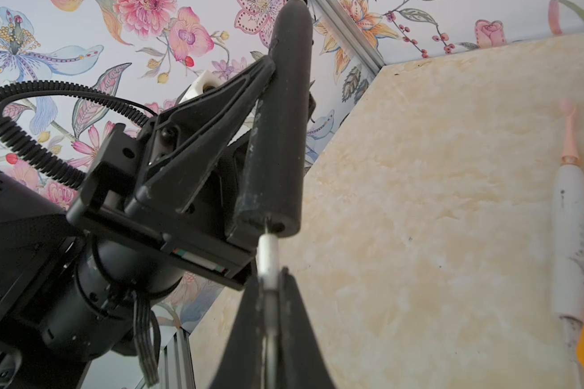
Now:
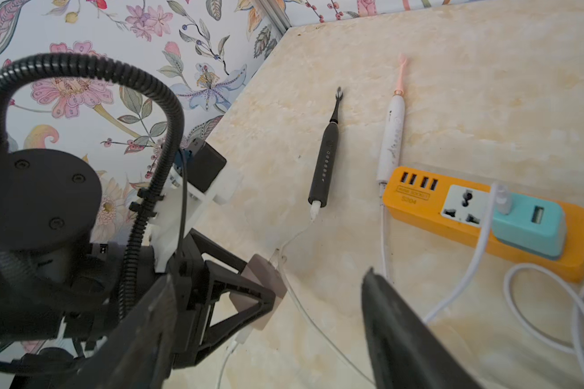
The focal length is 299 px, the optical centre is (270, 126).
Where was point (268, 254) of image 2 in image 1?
[374, 382]
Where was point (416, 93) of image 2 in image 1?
out of view
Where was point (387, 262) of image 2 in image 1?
out of view
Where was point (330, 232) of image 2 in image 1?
[473, 378]
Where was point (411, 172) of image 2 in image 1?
out of view
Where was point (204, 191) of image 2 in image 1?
moved
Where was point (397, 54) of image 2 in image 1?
[553, 98]
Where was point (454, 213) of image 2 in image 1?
out of view
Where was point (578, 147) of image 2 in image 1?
out of view
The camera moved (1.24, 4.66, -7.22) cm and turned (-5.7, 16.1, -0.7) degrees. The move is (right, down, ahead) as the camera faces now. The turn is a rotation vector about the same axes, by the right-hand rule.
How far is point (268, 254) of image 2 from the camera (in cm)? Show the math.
Same point in image 1: (374, 382)
Lens distortion: small, but non-square pixels can throw off triangulation
Depth: about 41.9 cm
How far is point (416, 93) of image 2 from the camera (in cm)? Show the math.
Same point in image 1: out of view, so can't triangulate
Depth: about 43.1 cm
